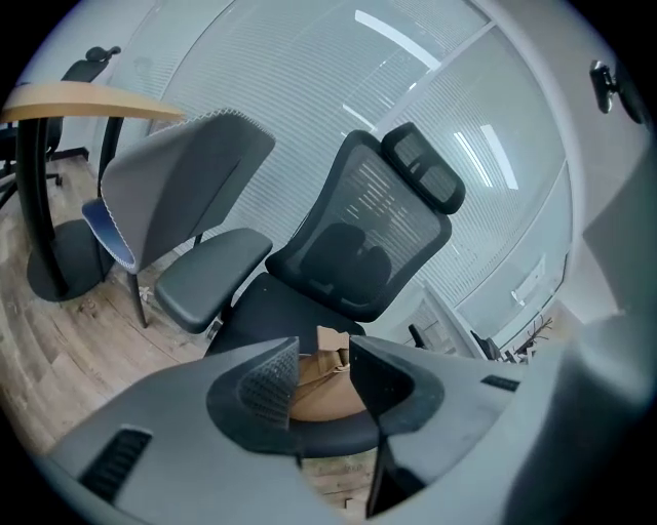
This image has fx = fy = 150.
what is distance of point (323, 226) to the camera
a: 97 mm b: 212 mm c: 462 mm

c

Can you tell me whether point (309, 231) or point (269, 227) is closer to the camera?
a: point (269, 227) b: point (309, 231)

b

From this vantage point, how far off is point (236, 330)?
a: 174 mm b: 509 mm c: 298 mm d: 869 mm

c

